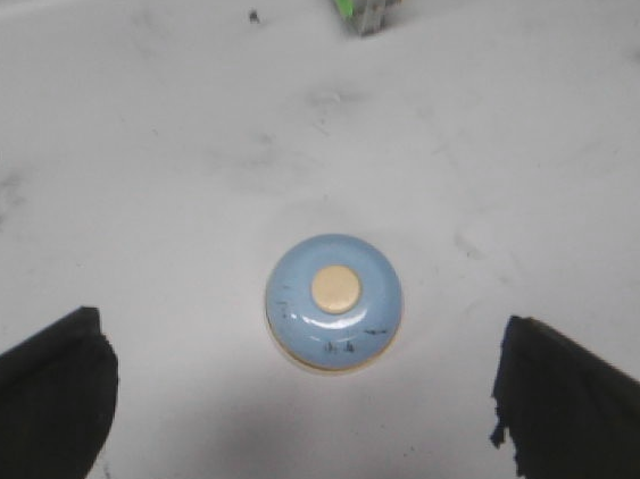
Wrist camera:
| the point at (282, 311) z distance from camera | 0.23 meters |
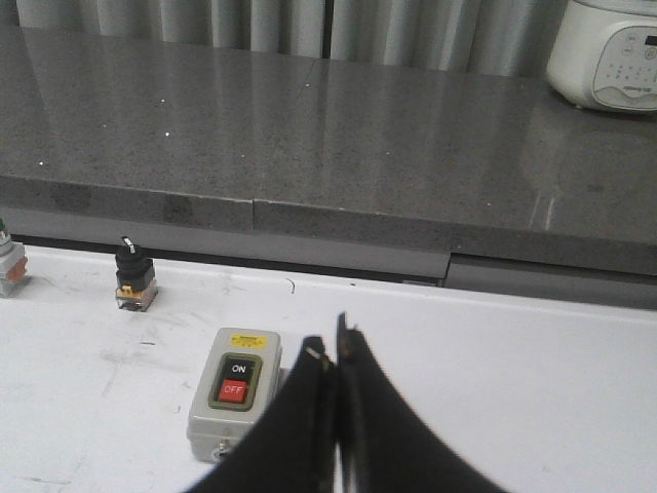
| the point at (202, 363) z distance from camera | 0.47 meters |
